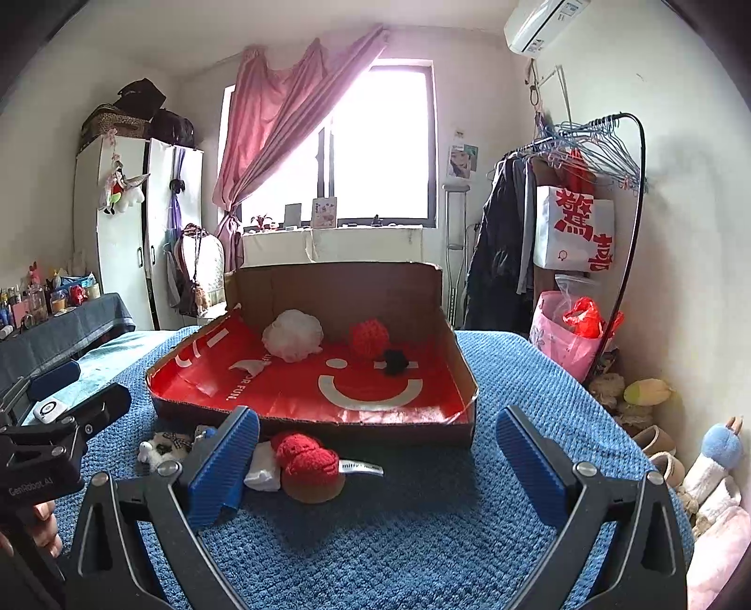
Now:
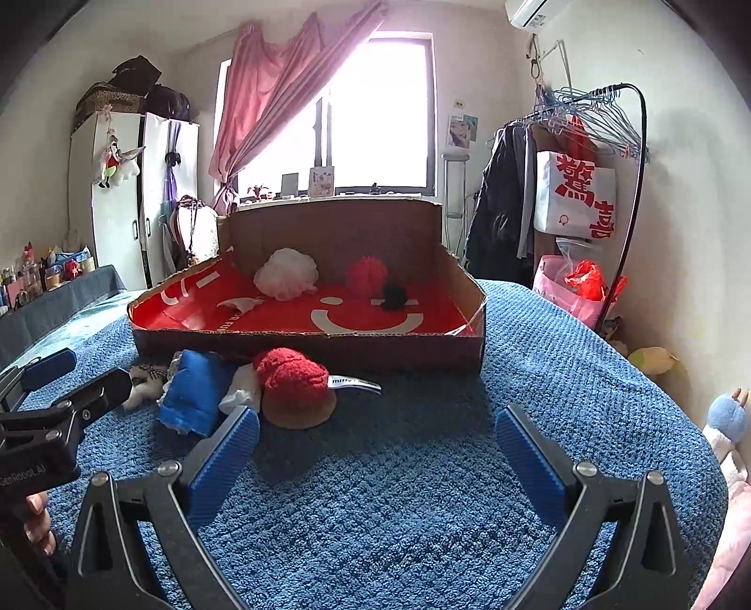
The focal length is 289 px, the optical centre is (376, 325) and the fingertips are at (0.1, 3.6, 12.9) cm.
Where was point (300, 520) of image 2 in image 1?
[321, 578]
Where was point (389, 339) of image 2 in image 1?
[391, 429]
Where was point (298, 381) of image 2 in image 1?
[314, 470]
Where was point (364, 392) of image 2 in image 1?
[370, 476]
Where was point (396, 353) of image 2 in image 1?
[397, 437]
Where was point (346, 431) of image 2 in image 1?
[354, 506]
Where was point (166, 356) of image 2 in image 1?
[187, 426]
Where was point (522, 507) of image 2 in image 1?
[493, 569]
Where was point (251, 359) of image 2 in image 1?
[269, 438]
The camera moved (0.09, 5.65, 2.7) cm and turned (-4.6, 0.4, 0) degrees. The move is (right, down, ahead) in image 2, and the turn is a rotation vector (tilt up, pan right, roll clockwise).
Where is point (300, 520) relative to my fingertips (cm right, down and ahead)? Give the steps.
In image 1: (321, 578)
Lens distortion: too large to triangulate
Depth by eye ~ 11.6 cm
Right of the camera ~ -3.8 cm
Down from the camera ~ 9.6 cm
Offset = (right, down, depth) - fingertips = (-3.8, 9.6, 11.6) - (0.1, 3.6, 12.9) = (-3.9, 6.0, -1.3) cm
Would closing now pinch that exact spot? no
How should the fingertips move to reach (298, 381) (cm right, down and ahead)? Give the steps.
In image 1: (314, 470)
Lens distortion: too large to triangulate
Depth by eye ~ 17.0 cm
Right of the camera ~ -4.8 cm
Down from the camera ~ 3.4 cm
Offset = (right, down, depth) - fingertips = (-4.8, 3.4, 17.0) - (0.1, 3.6, 12.9) = (-4.9, -0.2, 4.1) cm
Would closing now pinch that exact spot? no
